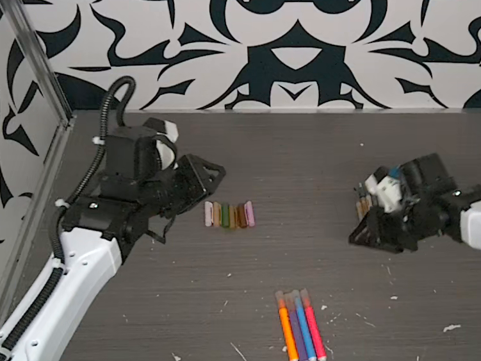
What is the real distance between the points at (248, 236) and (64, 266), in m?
0.539
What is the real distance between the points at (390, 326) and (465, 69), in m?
0.659
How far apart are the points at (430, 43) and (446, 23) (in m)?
0.057
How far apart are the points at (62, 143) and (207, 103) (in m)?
0.377
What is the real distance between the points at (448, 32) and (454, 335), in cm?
65.5
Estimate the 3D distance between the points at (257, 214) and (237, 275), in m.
0.142
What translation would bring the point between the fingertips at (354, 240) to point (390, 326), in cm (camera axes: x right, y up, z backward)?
6.6, -15.8, -0.2
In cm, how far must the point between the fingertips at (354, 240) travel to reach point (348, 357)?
20.3
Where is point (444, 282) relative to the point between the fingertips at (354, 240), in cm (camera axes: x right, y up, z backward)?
18.3, -8.9, -5.0
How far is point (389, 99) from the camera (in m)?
1.252
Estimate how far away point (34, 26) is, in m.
1.086
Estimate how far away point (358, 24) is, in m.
1.085
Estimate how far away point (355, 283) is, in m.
0.943
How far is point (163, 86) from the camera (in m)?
1.215
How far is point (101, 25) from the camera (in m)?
1.081
